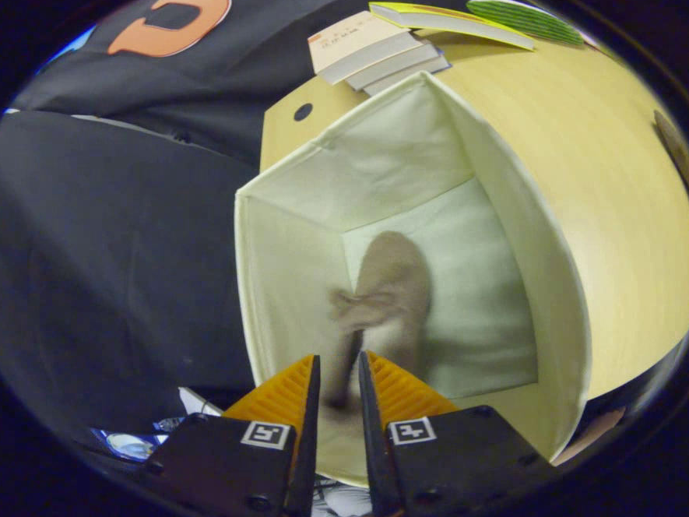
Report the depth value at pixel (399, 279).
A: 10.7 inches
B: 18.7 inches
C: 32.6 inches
A: 10.7 inches

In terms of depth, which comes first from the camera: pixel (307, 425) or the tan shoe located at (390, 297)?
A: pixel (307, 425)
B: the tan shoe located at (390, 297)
A: pixel (307, 425)

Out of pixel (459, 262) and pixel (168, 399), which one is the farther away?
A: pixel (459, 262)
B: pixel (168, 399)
B: pixel (168, 399)

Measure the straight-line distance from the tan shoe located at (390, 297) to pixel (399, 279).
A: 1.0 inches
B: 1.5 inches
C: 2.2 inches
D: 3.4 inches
A: 1.0 inches

